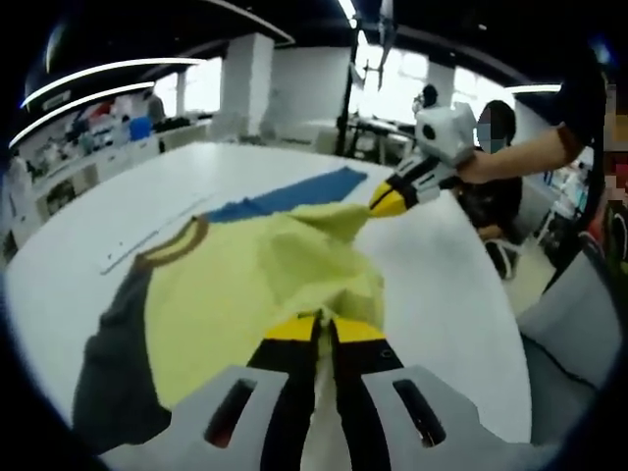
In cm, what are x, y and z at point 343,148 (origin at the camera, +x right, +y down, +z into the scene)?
(10.3, -38.9, 93.8)

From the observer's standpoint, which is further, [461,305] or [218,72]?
[218,72]

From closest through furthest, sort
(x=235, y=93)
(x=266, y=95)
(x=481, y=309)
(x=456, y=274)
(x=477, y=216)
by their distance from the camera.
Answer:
1. (x=481, y=309)
2. (x=456, y=274)
3. (x=477, y=216)
4. (x=235, y=93)
5. (x=266, y=95)

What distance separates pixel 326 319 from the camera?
123mm

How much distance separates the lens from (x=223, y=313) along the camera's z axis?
16.8 cm

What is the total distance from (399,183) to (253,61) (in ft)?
13.986

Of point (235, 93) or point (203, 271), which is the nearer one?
point (203, 271)

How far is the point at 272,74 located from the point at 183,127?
303.2cm

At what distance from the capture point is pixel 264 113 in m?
3.725

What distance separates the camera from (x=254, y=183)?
1.458 ft

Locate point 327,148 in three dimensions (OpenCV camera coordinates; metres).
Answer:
(0.051, -0.841, 2.037)

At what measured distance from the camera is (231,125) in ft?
6.885

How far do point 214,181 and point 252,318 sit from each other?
39.1 cm

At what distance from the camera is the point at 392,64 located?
3176 mm

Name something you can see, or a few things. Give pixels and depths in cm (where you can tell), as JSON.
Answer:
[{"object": "person", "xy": [500, 206], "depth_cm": 66.5}, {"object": "pale strip", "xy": [120, 256]}, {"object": "white table", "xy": [442, 294], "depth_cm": 22.0}, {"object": "grey chair", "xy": [569, 343]}]

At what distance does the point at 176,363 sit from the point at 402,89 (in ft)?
15.770

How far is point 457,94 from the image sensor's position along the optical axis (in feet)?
9.962

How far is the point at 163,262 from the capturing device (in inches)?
8.03
